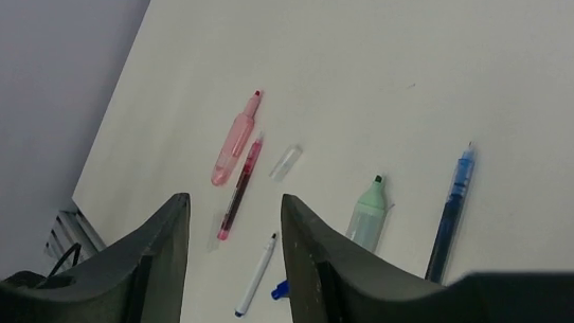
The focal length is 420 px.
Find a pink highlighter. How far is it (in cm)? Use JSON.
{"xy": [243, 124], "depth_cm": 46.5}
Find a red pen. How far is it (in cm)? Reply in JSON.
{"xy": [252, 156], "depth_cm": 44.4}
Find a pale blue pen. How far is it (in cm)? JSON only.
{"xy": [464, 166], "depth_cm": 28.2}
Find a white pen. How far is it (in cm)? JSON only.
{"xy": [243, 306], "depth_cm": 39.9}
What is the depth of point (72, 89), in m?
0.790
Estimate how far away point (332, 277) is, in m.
0.076
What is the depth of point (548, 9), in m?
0.275
